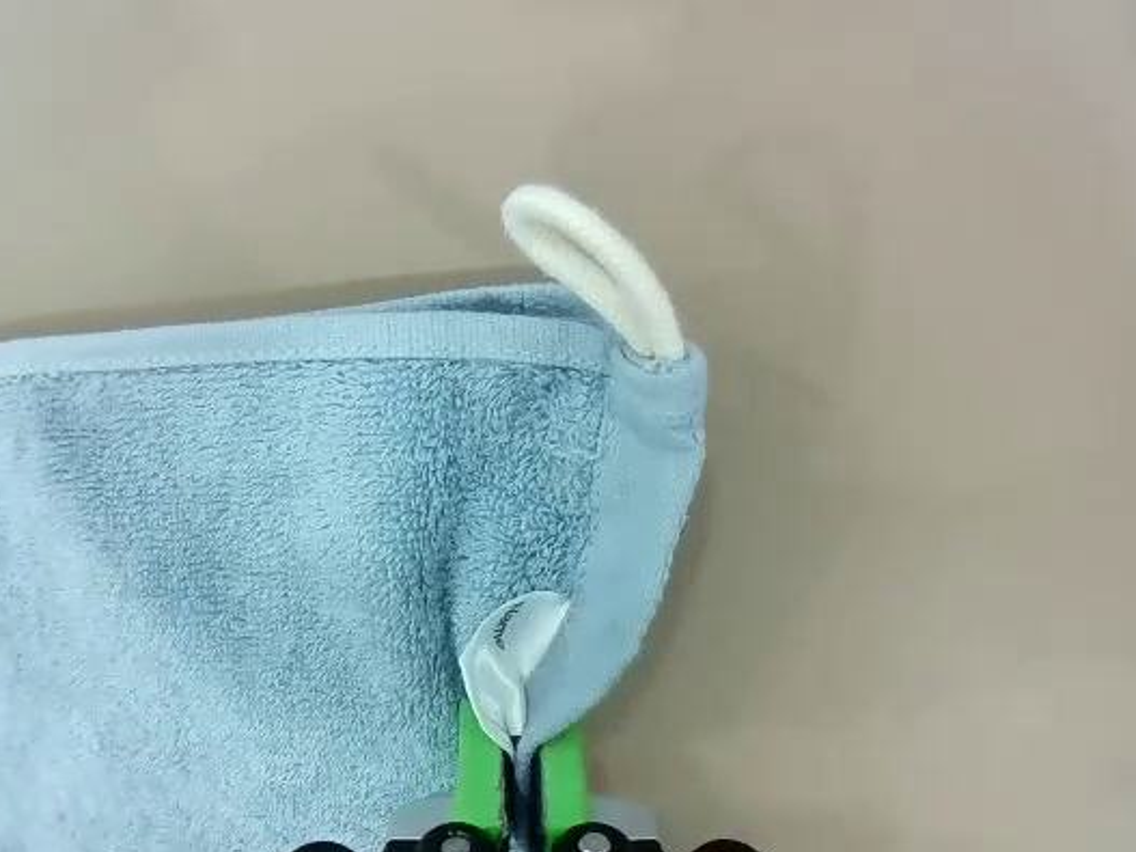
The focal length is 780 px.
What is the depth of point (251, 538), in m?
0.140
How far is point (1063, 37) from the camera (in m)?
0.114
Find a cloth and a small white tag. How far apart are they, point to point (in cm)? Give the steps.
Cloth: pixel (179, 600), depth ≈ 14.3 cm
Small white tag: pixel (516, 646), depth ≈ 13.0 cm
Difference in the image plane ≈ 6.5 cm
Depth difference = 14.3 − 13.0 = 1.3 cm
Straight-line distance = √(difference in the image plane² + depth difference²) = √(6.5² + 1.3²) = 6.6 cm
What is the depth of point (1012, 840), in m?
0.159
